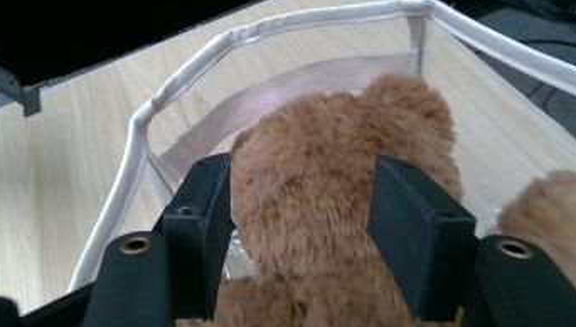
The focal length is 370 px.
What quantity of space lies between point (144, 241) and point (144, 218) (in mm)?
322

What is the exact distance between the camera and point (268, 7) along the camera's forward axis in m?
0.516

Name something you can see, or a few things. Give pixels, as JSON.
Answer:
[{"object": "plush bear", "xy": [314, 206]}]

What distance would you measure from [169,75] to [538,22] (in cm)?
150.6

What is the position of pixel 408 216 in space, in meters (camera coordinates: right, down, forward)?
(0.027, 0.012, 0.084)

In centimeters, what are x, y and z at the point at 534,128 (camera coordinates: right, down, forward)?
(24.8, -3.5, 38.2)

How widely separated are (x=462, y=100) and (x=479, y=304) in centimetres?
38.2

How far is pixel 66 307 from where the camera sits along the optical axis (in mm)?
60

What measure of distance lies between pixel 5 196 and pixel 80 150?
91 mm

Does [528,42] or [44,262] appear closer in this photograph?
[44,262]

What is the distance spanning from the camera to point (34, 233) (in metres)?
0.363

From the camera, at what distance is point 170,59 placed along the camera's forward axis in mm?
477

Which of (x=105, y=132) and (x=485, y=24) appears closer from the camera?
(x=105, y=132)

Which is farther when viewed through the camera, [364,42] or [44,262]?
[364,42]

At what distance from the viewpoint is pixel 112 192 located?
35.6 centimetres

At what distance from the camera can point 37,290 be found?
332mm

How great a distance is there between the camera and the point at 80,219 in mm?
367

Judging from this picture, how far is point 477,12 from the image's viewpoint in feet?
4.727
